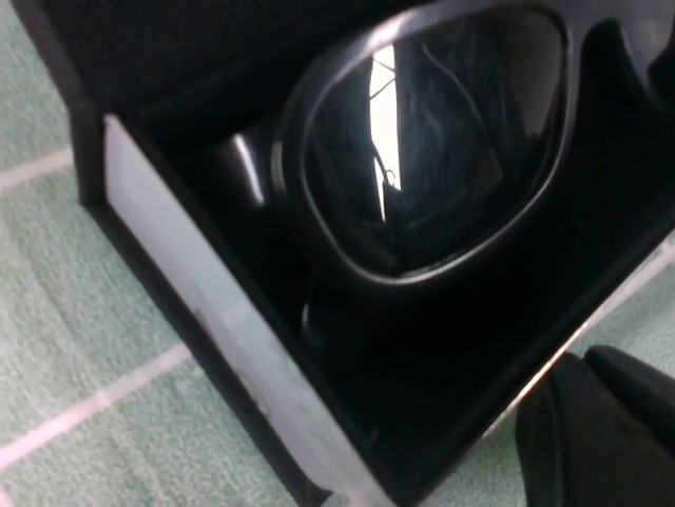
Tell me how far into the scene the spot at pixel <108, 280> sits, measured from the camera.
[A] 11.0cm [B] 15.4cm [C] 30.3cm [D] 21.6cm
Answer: [A] 11.0cm
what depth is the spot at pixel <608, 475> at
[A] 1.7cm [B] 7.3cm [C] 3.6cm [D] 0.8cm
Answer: [B] 7.3cm
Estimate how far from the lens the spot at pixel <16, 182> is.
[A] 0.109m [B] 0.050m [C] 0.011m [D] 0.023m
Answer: [A] 0.109m
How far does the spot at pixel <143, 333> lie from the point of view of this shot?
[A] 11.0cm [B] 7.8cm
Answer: [A] 11.0cm
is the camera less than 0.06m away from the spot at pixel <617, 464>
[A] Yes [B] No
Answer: [B] No
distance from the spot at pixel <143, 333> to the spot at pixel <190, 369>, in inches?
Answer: 0.4in.
